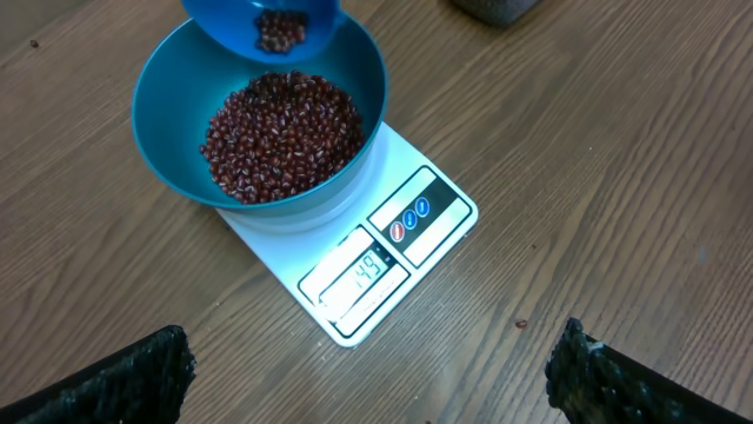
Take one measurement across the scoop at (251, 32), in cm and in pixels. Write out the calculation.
Real size ≈ 8.8 cm
Edge pixels: (206, 32), (334, 32)
Size in the image = 334 - 206 = 128 px
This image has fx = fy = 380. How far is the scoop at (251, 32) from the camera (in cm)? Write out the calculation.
Distance from the camera = focal length · real size / size in the image = 380 · 8.8 / 128 = 26.1 cm
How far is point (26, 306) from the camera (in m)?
0.30
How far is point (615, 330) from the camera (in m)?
0.29
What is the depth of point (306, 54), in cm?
27.9
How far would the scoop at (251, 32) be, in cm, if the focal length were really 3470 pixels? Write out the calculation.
Distance from the camera = focal length · real size / size in the image = 3470 · 8.8 / 128 = 238.6 cm
